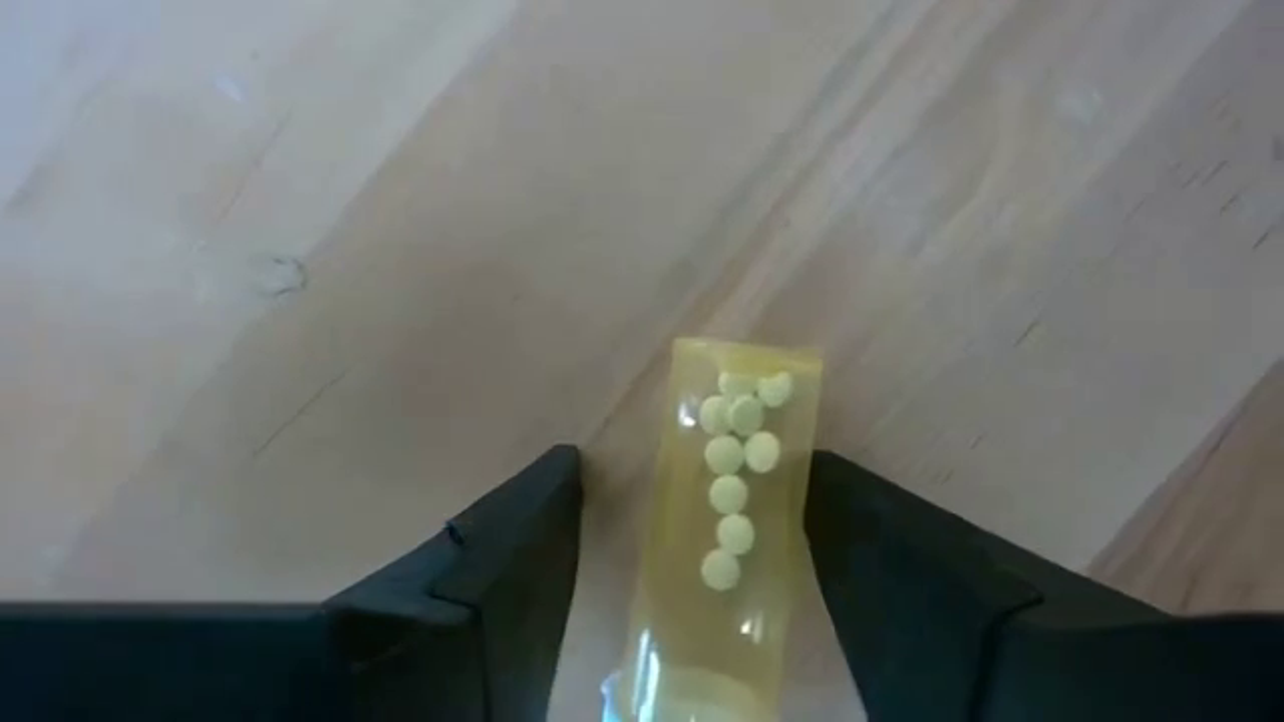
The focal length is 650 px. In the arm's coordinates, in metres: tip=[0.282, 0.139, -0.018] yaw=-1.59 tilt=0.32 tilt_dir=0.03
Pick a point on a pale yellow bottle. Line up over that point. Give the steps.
Pale yellow bottle: at (725, 548)
Going straight down, the gripper lands at: (706, 479)
Error right in the picture ≈ 0.002 m
Error up in the picture ≈ -0.008 m
Picture right, in the arm's axes = (cos(yaw), sin(yaw)) = (cos(-1.59), sin(-1.59)) = (-0.019, -1.000)
Picture up, in the arm's axes = (-sin(yaw), cos(yaw)) = (1.000, -0.019)
Move = error right × picture right + error up × picture up = 0.002 × (-0.019, -1.000) + (-0.008) × (1.000, -0.019) = (-0.008, -0.002) m
Target = tip + move = (0.282, 0.139) + (-0.008, -0.002) = (0.274, 0.137) m
Length of the move = √((-0.008)² + (-0.002)²) = 0.008 m
Lined up to begin with (within 0.02 m)? 0.008 < 0.02, so yes
